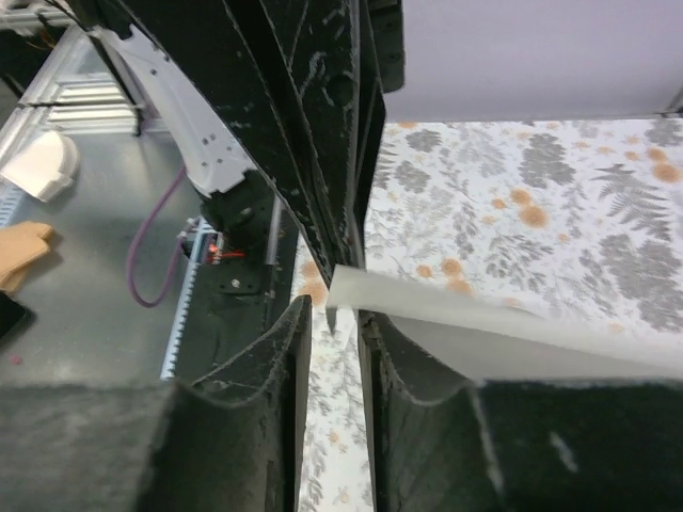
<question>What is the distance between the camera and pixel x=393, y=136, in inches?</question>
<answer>29.5 inches</answer>
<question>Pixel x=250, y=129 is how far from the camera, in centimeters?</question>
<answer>11.6 centimeters</answer>
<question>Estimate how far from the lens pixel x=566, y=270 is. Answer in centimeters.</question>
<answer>58.3 centimeters</answer>
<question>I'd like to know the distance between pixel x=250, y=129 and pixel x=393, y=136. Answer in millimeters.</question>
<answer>670 millimeters</answer>
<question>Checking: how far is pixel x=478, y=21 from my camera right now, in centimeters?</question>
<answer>66.3 centimeters</answer>
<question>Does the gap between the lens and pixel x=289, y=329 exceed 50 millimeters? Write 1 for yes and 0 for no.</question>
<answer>1</answer>
